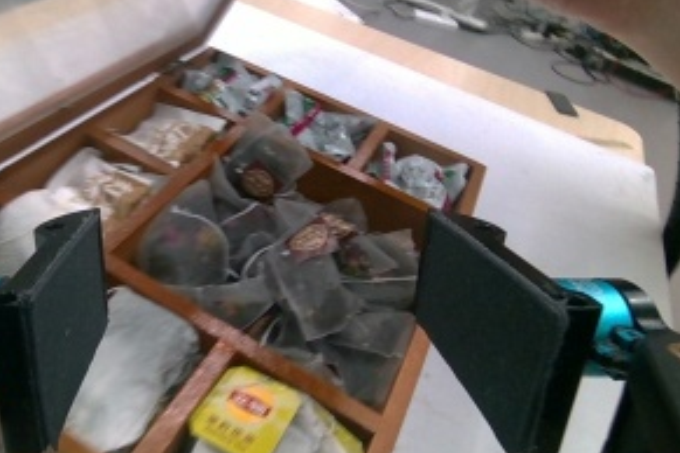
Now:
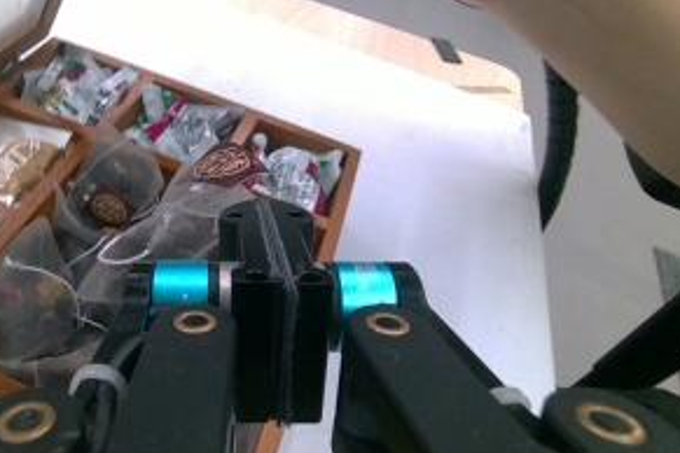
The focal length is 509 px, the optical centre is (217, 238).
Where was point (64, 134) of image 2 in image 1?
[219, 121]
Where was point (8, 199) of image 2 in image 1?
[174, 163]
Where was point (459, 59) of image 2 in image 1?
[575, 113]
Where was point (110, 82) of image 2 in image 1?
[258, 86]
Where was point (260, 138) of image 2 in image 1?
[390, 146]
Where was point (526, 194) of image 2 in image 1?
[650, 239]
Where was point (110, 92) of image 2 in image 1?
[260, 92]
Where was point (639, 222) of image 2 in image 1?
out of view
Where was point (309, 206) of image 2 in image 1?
[437, 205]
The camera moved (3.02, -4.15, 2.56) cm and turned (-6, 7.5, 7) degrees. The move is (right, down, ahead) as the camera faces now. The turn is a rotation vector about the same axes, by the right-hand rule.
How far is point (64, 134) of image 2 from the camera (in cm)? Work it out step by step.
In image 1: (219, 121)
Lens distortion: small
Corrected for the turn = (219, 121) rotated by (6, -7.5, -7) degrees = (133, 67)
Disparity in x = 133 - 64 = 69 px
Pixels from centre = 133 - 217 = -84 px
Depth = (focal length × move right - pixels from centre × move ahead) / disparity = (509 × 3.02 - (-84) × 2.56) / 69 = (1537.18 - (-215.04)) / 69 = 1752.22 / 69 = 25.4 cm
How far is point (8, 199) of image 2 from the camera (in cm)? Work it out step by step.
In image 1: (174, 163)
Lens distortion: small
Corrected for the turn = (174, 163) rotated by (6, -7.5, -7) degrees = (92, 116)
Disparity in x = 92 - 8 = 84 px
Pixels from centre = 92 - 217 = -125 px
Depth = (focal length × move right - pixels from centre × move ahead) / disparity = (509 × 3.02 - (-125) × 2.56) / 84 = (1537.18 - (-320)) / 84 = 1857.18 / 84 = 22.1 cm
